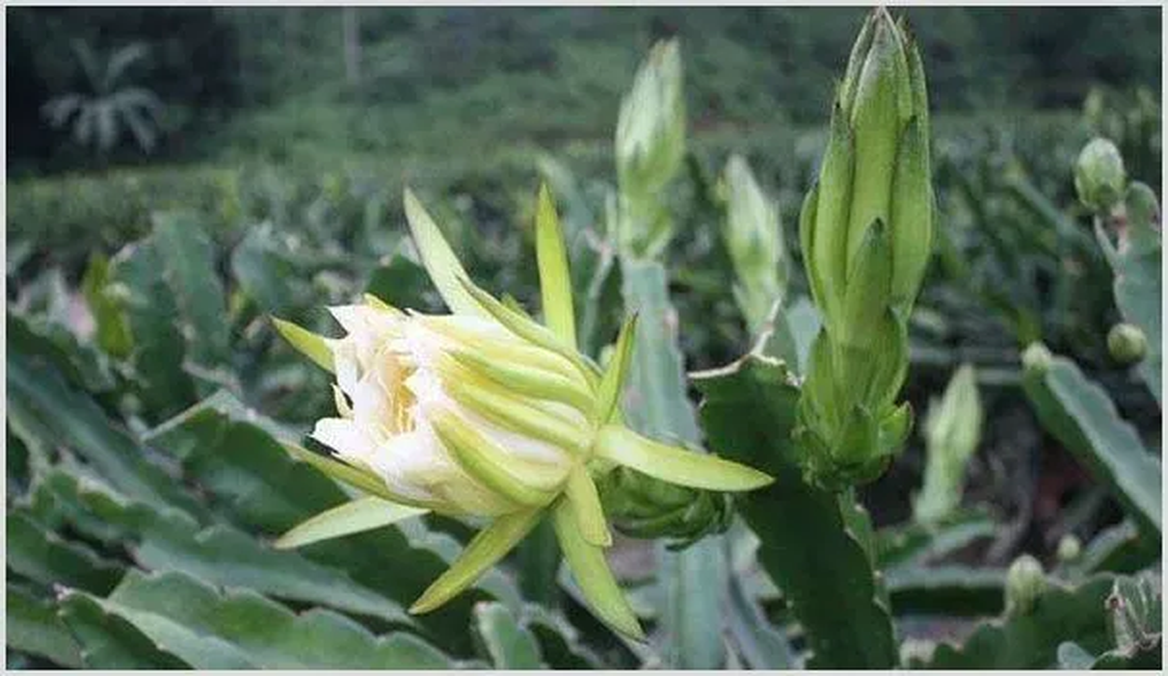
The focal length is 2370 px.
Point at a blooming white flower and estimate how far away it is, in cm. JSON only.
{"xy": [484, 422], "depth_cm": 115.9}
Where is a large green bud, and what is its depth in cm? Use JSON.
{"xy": [868, 255], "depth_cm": 118.3}
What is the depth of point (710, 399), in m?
1.34
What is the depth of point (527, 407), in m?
1.17
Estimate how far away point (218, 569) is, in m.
1.71
